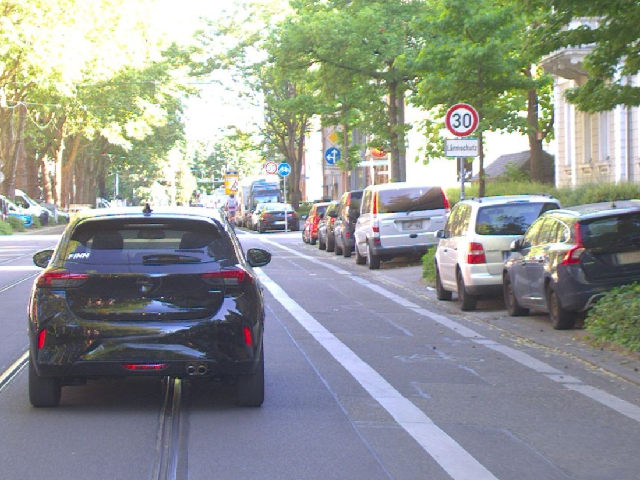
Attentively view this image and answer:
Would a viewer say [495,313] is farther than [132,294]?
Yes

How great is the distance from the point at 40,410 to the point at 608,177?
40.0 metres

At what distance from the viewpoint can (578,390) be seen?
17221 mm

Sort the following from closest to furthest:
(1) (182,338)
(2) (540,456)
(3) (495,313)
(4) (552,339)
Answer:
1. (2) (540,456)
2. (1) (182,338)
3. (4) (552,339)
4. (3) (495,313)

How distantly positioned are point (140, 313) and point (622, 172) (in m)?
38.5

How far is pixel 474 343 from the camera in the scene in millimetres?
22168

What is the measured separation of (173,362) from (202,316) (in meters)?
0.37

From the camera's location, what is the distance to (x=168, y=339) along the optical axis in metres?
13.4

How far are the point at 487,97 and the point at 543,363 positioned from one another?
18016 millimetres

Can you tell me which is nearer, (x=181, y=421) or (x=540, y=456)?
(x=540, y=456)

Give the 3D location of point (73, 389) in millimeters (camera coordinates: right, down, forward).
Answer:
(-1710, 1031, 13865)

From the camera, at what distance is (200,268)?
1362 cm

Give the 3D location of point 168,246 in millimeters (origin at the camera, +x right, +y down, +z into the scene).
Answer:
(-1050, 41, 13848)

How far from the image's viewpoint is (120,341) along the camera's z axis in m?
13.5

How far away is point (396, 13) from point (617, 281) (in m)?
26.7

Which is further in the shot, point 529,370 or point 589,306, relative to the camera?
point 589,306

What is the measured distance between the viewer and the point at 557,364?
19.9m

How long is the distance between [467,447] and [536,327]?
12810mm

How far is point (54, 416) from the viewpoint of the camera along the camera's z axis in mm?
13977

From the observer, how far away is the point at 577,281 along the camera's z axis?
23927 millimetres

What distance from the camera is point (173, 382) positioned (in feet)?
44.3

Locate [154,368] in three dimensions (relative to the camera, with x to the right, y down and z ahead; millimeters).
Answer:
(-1113, 858, 13455)

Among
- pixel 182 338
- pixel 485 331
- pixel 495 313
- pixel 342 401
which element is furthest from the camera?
pixel 495 313
